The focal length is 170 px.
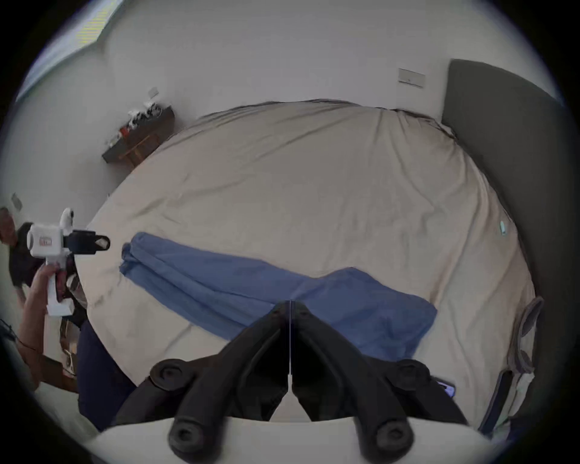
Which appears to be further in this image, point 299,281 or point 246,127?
point 246,127

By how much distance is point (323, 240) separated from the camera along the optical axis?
31.0 cm

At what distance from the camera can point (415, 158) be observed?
444mm

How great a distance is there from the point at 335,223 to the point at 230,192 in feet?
0.91

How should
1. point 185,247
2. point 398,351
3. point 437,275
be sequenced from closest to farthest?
point 398,351 < point 437,275 < point 185,247

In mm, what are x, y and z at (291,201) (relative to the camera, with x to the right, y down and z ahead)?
(3, -68, 378)

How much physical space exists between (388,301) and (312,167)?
0.38 m

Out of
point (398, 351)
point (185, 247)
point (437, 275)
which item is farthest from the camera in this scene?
point (185, 247)

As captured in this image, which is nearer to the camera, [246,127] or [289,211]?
[289,211]

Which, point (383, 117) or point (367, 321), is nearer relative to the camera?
point (367, 321)

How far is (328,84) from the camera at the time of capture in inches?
32.28

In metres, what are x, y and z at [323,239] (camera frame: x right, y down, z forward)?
(0.062, 0.013, 0.311)

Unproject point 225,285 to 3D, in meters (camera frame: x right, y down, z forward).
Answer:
(-0.110, 0.090, 0.274)

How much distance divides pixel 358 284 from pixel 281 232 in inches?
6.68

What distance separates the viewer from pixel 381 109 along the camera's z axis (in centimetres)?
80.7

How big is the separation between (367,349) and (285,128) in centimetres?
77.2

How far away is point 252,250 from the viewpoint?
1.039 ft

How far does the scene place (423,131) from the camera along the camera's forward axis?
1.940 ft

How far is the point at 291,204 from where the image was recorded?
0.37 m

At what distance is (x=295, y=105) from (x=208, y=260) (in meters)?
1.05

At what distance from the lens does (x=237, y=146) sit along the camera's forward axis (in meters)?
0.60

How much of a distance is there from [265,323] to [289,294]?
7.27 inches

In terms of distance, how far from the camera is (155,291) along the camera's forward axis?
0.920 feet
